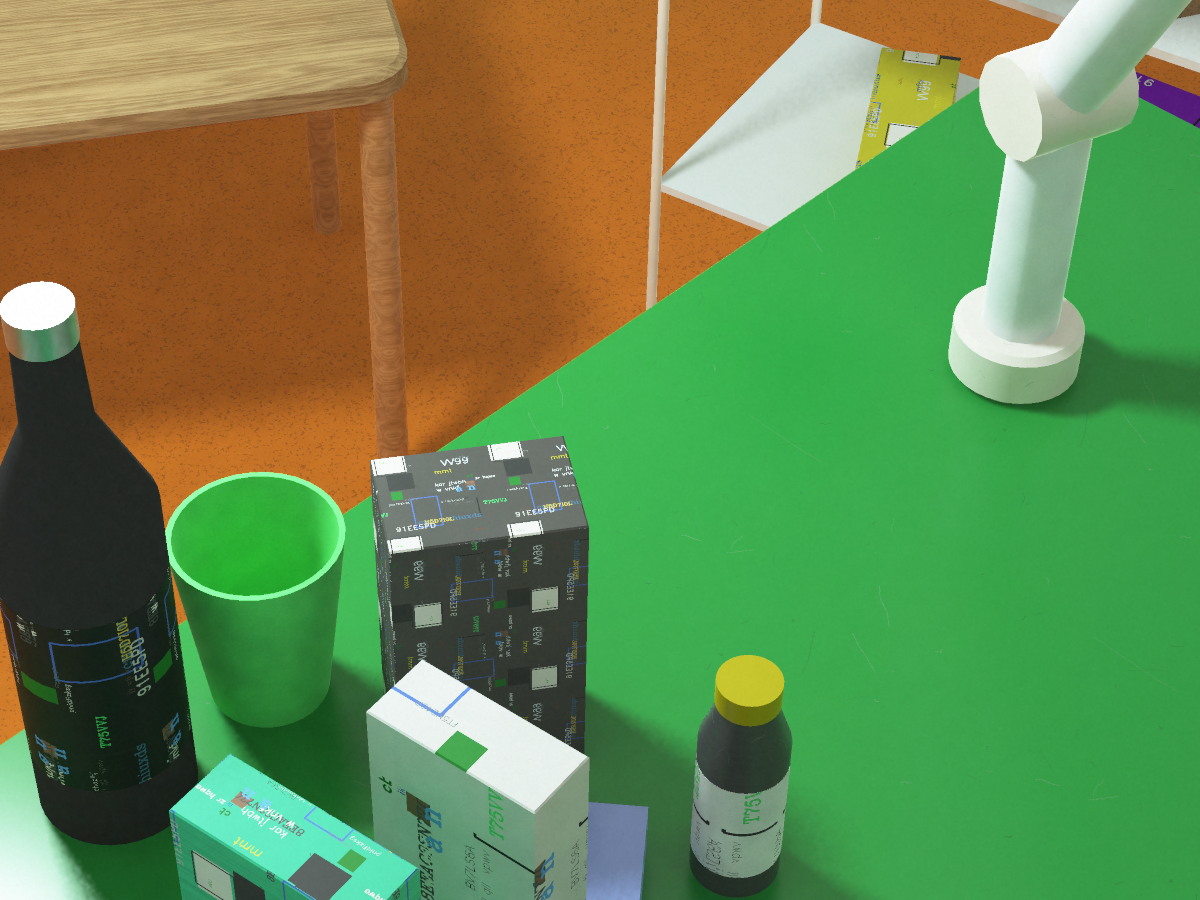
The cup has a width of 73 mm.
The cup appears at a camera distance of 1295 mm.
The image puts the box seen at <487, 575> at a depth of 1168 mm.
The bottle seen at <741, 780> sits 1161 mm from the camera.
